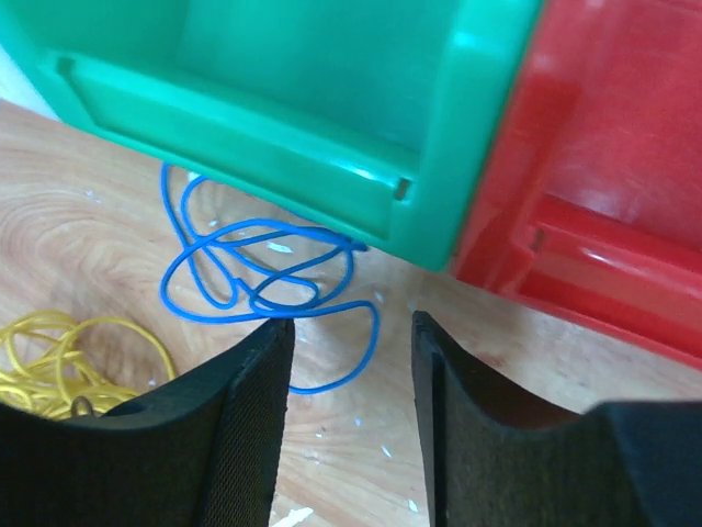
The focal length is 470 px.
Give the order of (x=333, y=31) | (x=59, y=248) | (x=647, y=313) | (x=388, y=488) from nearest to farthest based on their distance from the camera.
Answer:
(x=647, y=313), (x=333, y=31), (x=388, y=488), (x=59, y=248)

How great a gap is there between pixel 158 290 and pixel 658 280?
16.2cm

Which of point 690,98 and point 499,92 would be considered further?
point 690,98

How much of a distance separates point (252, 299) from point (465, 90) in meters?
0.118

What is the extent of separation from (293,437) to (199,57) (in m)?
0.136

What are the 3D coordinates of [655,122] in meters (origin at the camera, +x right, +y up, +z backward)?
(0.082, 0.038, -0.122)

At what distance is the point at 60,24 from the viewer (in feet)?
0.390

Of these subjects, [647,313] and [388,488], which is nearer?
[647,313]

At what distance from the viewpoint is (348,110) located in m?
0.147

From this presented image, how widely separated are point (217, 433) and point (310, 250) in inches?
3.91

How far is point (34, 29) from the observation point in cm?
11.4

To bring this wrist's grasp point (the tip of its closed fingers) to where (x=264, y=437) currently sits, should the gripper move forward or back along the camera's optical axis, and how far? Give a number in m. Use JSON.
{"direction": "back", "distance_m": 0.058}

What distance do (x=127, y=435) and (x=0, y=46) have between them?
0.134 m

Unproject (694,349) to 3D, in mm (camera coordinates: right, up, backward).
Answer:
(75, -19, -99)

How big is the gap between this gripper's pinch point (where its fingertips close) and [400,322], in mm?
16

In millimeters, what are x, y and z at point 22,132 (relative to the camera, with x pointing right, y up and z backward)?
(-128, 51, -189)

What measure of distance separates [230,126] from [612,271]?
0.294 feet

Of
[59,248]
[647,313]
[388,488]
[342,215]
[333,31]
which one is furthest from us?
[59,248]

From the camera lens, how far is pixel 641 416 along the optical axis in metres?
0.032

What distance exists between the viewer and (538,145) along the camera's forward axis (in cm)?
6.9

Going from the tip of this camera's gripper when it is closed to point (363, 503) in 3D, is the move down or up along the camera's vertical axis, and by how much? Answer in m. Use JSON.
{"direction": "down", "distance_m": 0.067}

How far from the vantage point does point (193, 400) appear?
7.9 centimetres

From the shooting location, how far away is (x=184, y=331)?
0.180m

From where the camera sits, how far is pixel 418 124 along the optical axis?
141mm

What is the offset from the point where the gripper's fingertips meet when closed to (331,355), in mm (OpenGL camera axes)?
(-8, -13, -14)

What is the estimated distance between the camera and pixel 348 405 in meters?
0.165

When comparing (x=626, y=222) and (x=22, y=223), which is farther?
(x=22, y=223)
